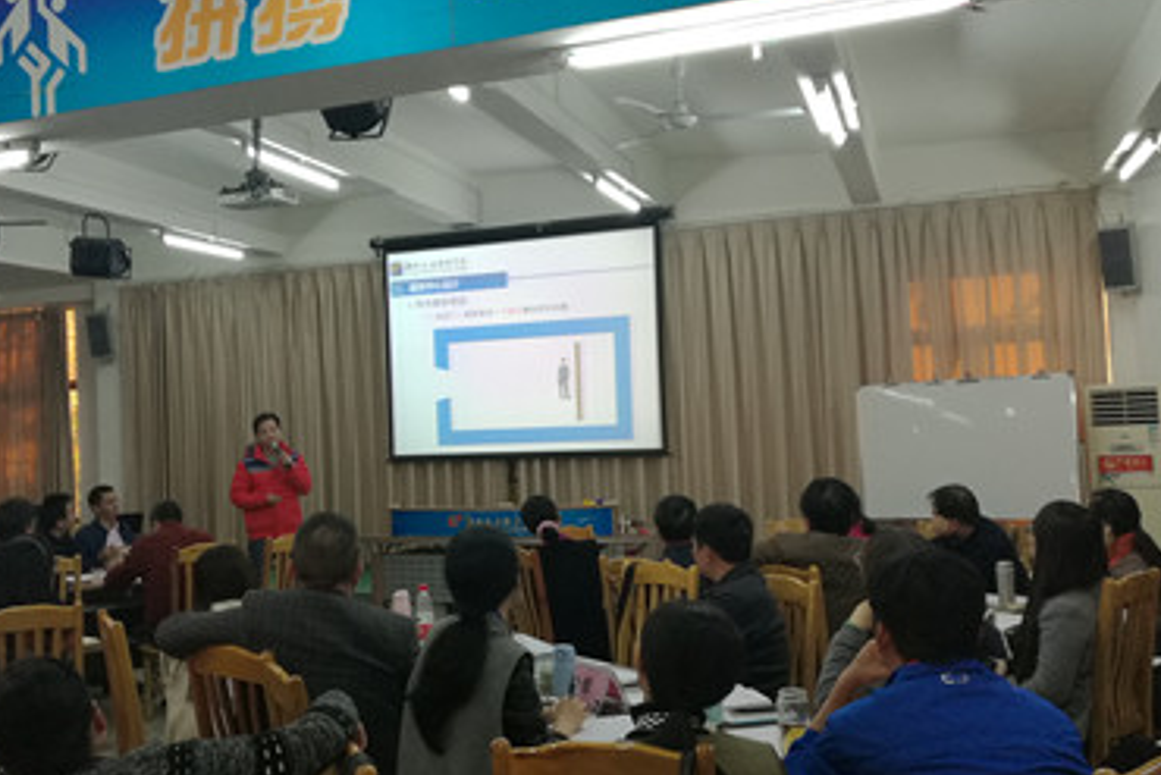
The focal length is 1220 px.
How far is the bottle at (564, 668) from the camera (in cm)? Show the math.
Edges: (565, 643), (562, 699)
Physical size ≈ 16.7 cm
Size in the image = √((565 − 562)² + (699 − 643)²) = 56 px
Distance = focal length × physical size / size in the image = 1220 × 16.7 / 56 = 363.8 cm
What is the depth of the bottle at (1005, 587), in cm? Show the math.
Edges: (1005, 559), (1009, 609)
Physical size ≈ 21.9 cm
Size in the image = √((1009 − 1005)² + (609 − 559)²) = 50 px
Distance = focal length × physical size / size in the image = 1220 × 21.9 / 50 = 534.4 cm
